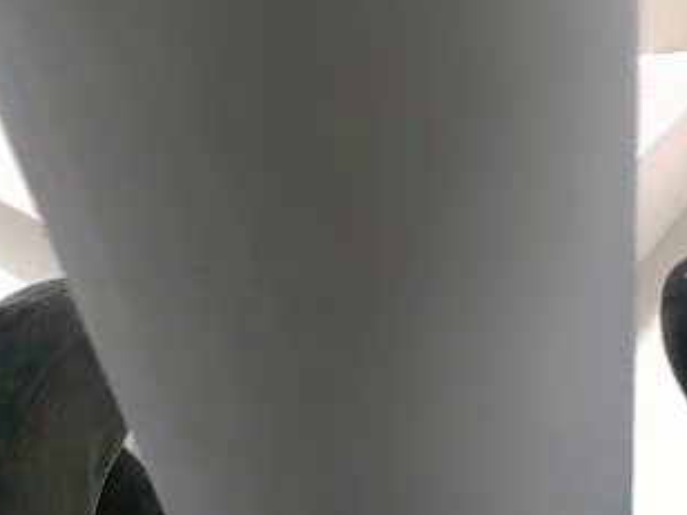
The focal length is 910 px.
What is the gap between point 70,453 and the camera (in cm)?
7.3

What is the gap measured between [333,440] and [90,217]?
2.1cm

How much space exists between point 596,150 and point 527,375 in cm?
1.5

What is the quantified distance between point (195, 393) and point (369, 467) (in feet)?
0.04

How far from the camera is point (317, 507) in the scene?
0.06m

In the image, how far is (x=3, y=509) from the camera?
0.06 m

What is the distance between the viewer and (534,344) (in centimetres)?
5.8

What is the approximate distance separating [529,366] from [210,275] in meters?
0.02

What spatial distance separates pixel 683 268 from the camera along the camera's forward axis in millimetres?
100

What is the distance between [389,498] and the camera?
0.06m

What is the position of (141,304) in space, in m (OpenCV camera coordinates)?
(-0.013, 0.003, 0.057)

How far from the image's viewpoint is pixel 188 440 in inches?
2.45

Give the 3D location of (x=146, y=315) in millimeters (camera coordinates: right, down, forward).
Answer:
(-13, 4, 58)

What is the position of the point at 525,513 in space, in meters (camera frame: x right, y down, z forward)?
(0.013, 0.018, 0.064)

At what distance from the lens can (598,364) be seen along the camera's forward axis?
0.201 ft

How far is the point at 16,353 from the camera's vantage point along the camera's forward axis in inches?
2.85
